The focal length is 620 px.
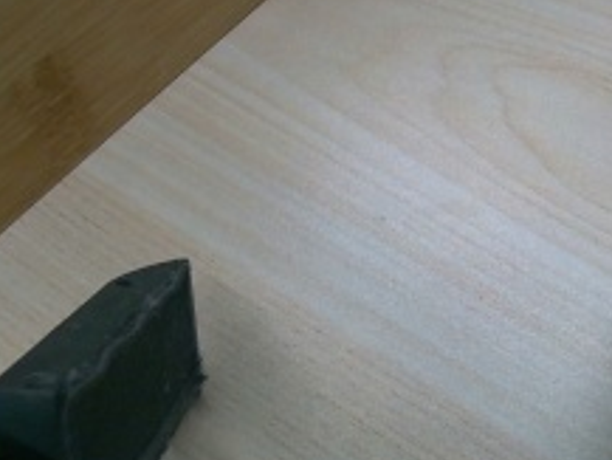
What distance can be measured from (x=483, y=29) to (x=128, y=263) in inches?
3.70

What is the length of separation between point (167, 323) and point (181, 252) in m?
0.039

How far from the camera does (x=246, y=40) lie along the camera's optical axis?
0.146 meters

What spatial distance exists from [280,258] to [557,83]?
0.237ft

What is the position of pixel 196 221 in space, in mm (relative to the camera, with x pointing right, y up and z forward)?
(-21, 2, 121)

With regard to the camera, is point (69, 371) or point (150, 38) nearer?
point (69, 371)

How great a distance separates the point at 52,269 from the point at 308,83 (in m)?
0.064

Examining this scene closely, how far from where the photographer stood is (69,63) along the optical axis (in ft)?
0.387

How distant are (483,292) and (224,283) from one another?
0.154 ft

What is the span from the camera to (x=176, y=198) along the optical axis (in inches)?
4.91

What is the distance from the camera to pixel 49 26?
11.2 centimetres

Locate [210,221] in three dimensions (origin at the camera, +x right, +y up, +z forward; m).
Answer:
(-0.018, 0.002, 0.121)

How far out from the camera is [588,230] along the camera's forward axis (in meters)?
0.110

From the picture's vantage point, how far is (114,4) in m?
0.119

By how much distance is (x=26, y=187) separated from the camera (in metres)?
0.124

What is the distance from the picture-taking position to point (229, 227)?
120 millimetres

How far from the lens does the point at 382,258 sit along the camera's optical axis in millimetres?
113

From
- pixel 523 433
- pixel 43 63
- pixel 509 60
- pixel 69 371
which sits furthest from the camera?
pixel 509 60

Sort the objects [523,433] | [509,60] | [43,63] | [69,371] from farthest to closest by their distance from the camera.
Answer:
[509,60] → [43,63] → [523,433] → [69,371]

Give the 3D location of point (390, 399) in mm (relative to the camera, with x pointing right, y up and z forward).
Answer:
(14, -28, 99)

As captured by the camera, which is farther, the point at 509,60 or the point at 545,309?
the point at 509,60

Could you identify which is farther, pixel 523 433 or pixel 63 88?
pixel 63 88
